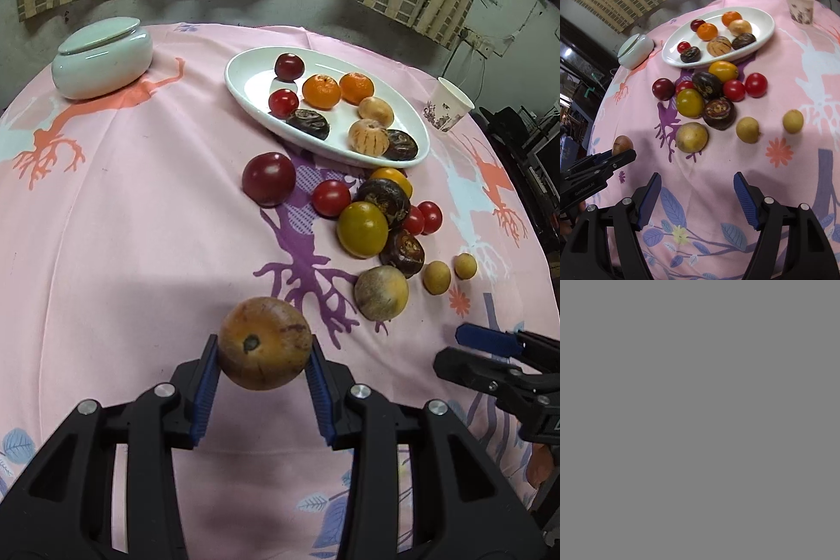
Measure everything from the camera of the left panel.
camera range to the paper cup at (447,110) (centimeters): 26.8
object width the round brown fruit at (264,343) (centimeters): 3.9
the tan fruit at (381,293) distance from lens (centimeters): 16.2
